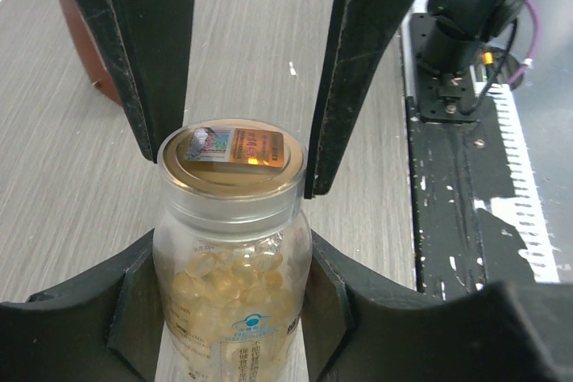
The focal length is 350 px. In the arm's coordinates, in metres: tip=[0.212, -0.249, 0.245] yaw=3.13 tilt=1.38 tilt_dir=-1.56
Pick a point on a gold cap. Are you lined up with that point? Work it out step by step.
Gold cap: at (234, 161)
Spot straight below the gripper: (230, 232)
Gap right in the picture ≈ 0.010 m
Gap up in the picture ≈ -0.009 m (measured in the arm's xy plane; from this camera angle, the point appears above the landing spot)
Picture right, in the arm's axes = (cos(yaw), sin(yaw)) = (cos(3.13), sin(3.13)) = (-1.000, 0.012)
Picture up, in the arm's axes = (-sin(yaw), cos(yaw)) = (-0.012, -1.000)
Move = gap right × picture right + gap up × picture up = 0.010 × (-1.000, 0.012) + (-0.009) × (-0.012, -1.000) = (-0.010, 0.009) m
Target = tip + move = (0.212, -0.249) + (-0.010, 0.009) = (0.202, -0.240) m
Length of the move = √((-0.010)² + 0.009²) = 0.013 m
Lined up (within 0.02 m)? 0.013 < 0.02, so yes
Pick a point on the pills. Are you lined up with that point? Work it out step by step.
Pills: at (230, 277)
Spot straight below the gripper: (230, 232)
Gap right in the picture ≈ 0.006 m
Gap up in the picture ≈ -0.033 m
Picture right, in the arm's axes = (cos(yaw), sin(yaw)) = (cos(3.13), sin(3.13)) = (-1.000, 0.012)
Picture up, in the arm's axes = (-sin(yaw), cos(yaw)) = (-0.012, -1.000)
Move = gap right × picture right + gap up × picture up = 0.006 × (-1.000, 0.012) + (-0.033) × (-0.012, -1.000) = (-0.006, 0.033) m
Target = tip + move = (0.212, -0.249) + (-0.006, 0.033) = (0.206, -0.216) m
Length of the move = √((-0.006)² + 0.033²) = 0.034 m
Lined up (within 0.02 m)? 0.034 ≥ 0.02, so no
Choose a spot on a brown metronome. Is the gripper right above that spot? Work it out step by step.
Brown metronome: at (85, 51)
Spot straight below the gripper: (230, 232)
Gap right in the picture ≈ -0.213 m
Gap up in the picture ≈ 0.321 m
Picture right, in the arm's axes = (cos(yaw), sin(yaw)) = (cos(3.13), sin(3.13)) = (-1.000, 0.012)
Picture up, in the arm's axes = (-sin(yaw), cos(yaw)) = (-0.012, -1.000)
Move = gap right × picture right + gap up × picture up = -0.213 × (-1.000, 0.012) + 0.321 × (-0.012, -1.000) = (0.209, -0.324) m
Target = tip + move = (0.212, -0.249) + (0.209, -0.324) = (0.421, -0.573) m
Length of the move = √(0.209² + (-0.324)²) = 0.386 m
Lined up (within 0.02 m)? 0.386 ≥ 0.02, so no
